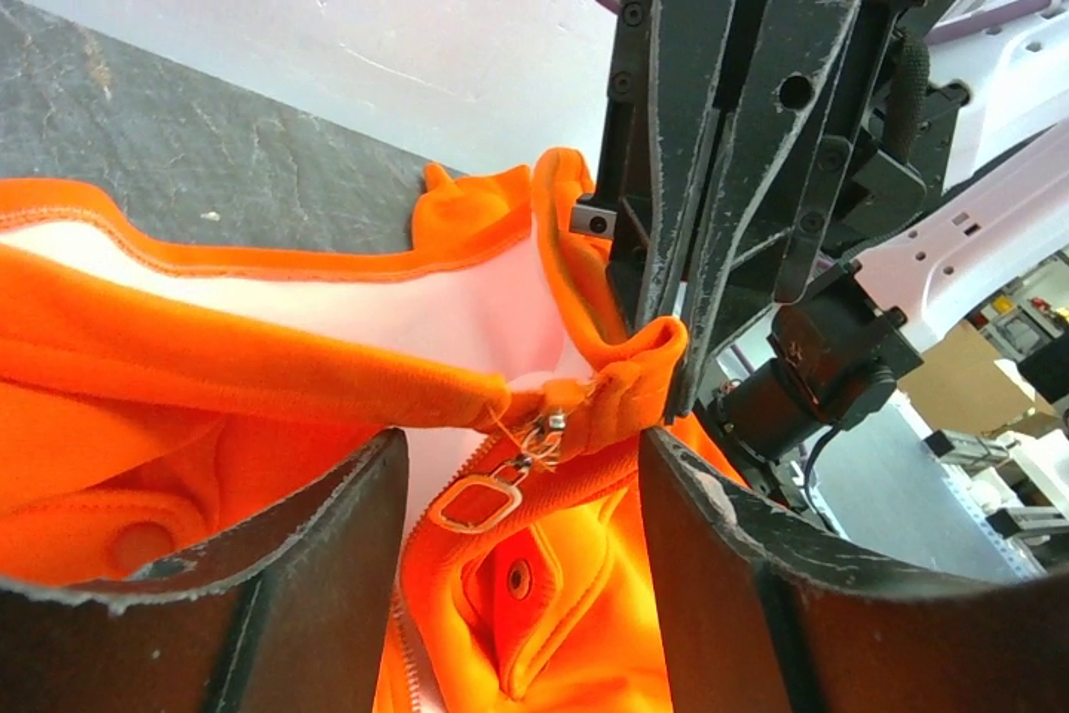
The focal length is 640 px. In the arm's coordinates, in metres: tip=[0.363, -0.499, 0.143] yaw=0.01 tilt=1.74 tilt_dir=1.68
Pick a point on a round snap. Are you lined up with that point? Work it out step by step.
Round snap: pixel (146, 541)
Going straight down, the gripper lands at: (502, 461)
Gap right in the image ≈ -0.070 m
Gap up in the image ≈ 0.013 m (as if seen from straight overhead; perspective puts the point's pixel below the landing spot)
Image right, in the arm's axes = (cos(yaw), sin(yaw)) = (cos(0.01), sin(0.01)) = (1.000, 0.010)
Image up, in the arm's axes = (-sin(yaw), cos(yaw)) = (-0.010, 1.000)
Move = gap right × image right + gap up × image up = -0.070 × (1.000, 0.010) + 0.013 × (-0.010, 1.000) = (-0.070, 0.012) m
Goal = tip + move = (0.363, -0.499) + (-0.070, 0.012) = (0.293, -0.487) m
Length of the move = √((-0.070)² + 0.012²) = 0.071 m
Lined up (within 0.02 m)? 0.071 ≥ 0.02, so no
